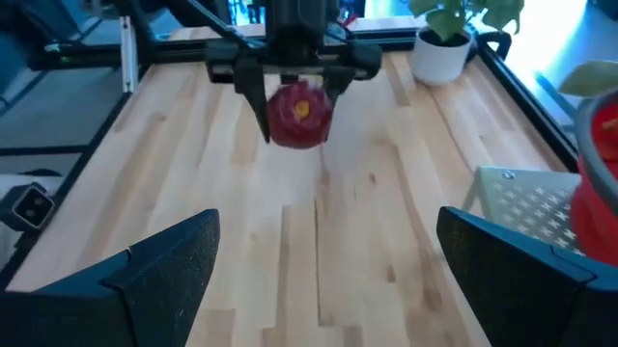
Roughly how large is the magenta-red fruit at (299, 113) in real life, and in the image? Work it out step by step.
Actual span ~ 6.3 cm
Opposite edges: (299, 81), (299, 147)
Apparent span = 147 - 81 = 66 px
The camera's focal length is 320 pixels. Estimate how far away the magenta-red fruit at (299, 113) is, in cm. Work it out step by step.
Distance from the camera = focal length * actual span / apparent span = 320 * 6.3 / 66 = 30.5 cm
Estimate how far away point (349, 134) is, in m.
0.511
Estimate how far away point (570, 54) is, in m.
2.207
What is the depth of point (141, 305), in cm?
6.5
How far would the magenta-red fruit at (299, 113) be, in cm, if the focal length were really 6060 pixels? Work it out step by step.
Distance from the camera = focal length * actual span / apparent span = 6060 * 6.3 / 66 = 578.5 cm
